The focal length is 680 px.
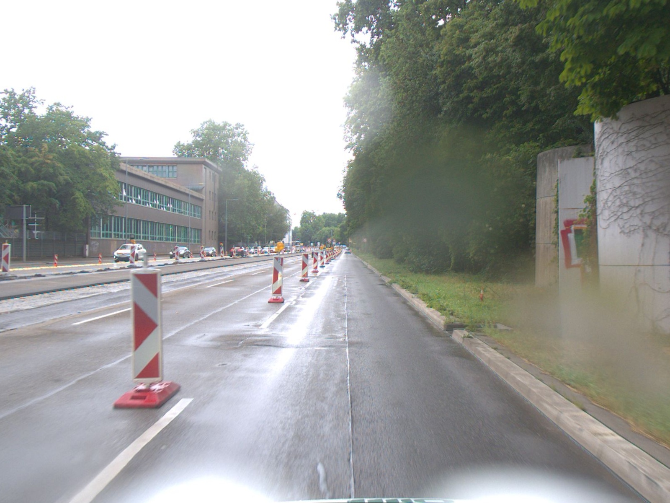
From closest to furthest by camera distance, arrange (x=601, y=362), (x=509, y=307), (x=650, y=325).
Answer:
(x=601, y=362), (x=650, y=325), (x=509, y=307)

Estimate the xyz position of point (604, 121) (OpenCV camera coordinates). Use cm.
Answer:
(526, -242, 1295)

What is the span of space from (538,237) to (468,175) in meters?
4.12

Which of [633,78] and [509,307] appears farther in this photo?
[509,307]

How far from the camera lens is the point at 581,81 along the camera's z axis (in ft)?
41.9

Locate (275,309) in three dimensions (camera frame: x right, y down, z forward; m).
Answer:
(-1.45, 1.36, 16.66)

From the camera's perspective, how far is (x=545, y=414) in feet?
21.4

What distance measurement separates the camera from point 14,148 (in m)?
60.5

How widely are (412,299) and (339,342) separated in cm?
939

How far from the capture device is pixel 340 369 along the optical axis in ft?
28.0

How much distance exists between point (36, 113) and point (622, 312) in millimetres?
57995

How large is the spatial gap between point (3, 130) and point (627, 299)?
5894 cm

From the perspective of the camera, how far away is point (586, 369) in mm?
7484

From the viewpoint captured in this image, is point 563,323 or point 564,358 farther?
point 563,323

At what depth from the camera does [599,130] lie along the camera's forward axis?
567 inches

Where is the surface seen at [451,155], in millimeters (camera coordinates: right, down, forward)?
(5404, -4208, 31029)

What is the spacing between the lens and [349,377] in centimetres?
811

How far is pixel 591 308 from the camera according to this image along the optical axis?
1539 centimetres

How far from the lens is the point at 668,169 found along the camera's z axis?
1233cm

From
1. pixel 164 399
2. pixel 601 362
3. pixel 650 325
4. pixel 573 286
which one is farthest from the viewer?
pixel 573 286

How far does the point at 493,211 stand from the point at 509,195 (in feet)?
4.12

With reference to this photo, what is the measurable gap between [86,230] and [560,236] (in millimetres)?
59280

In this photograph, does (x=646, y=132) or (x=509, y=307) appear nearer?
(x=646, y=132)
